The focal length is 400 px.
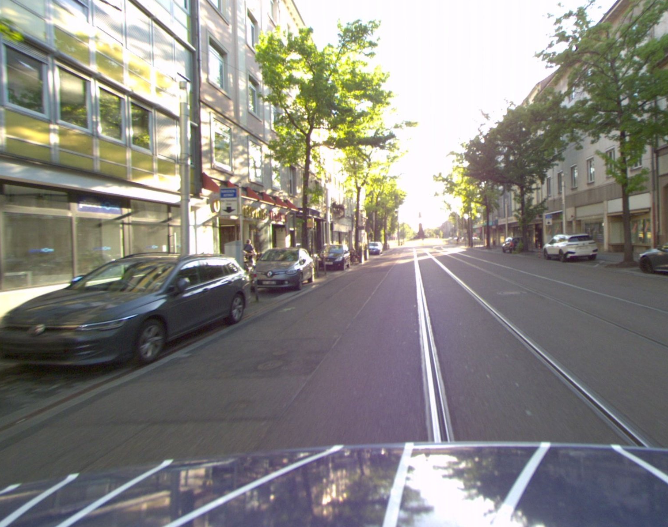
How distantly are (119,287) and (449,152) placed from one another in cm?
4821

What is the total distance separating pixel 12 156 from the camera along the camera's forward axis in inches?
409

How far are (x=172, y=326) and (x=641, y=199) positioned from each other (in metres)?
26.1

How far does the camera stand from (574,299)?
9.34 m

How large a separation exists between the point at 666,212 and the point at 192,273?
23.9m

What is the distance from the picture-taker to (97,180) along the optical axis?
12225mm

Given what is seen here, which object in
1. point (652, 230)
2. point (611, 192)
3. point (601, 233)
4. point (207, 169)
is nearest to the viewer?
point (207, 169)

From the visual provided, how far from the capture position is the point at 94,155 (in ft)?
41.4

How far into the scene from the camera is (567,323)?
6.77 metres

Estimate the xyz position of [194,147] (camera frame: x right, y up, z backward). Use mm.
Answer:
(-5463, 4776, -17591)

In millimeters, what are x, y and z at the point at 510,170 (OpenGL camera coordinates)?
(15328, 8001, -32066)

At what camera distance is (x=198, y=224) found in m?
18.0

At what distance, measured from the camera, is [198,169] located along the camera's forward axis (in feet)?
58.1

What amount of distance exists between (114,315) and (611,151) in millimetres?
30404

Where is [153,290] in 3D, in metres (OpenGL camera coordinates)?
(-3.12, -0.46, -8.06)

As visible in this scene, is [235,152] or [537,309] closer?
[537,309]

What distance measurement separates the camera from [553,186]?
36.0 m

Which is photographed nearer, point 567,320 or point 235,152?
point 567,320

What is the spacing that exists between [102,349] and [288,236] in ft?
79.3

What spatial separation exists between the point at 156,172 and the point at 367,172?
76.5 ft

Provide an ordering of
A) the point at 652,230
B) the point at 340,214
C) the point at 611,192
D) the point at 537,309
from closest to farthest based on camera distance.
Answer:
the point at 537,309, the point at 652,230, the point at 611,192, the point at 340,214

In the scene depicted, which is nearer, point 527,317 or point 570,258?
point 527,317

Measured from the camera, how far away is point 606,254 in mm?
24668
